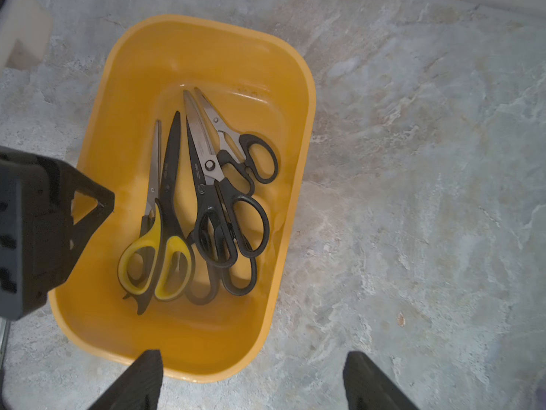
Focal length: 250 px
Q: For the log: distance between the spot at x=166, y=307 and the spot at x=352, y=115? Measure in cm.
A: Looks like 26cm.
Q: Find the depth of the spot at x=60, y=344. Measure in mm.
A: 222mm from the camera.
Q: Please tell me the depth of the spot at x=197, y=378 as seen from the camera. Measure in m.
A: I'd say 0.17m.
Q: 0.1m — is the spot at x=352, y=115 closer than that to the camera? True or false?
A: False.
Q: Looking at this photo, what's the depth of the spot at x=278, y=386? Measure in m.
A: 0.23m.
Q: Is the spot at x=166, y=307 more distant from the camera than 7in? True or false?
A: True.
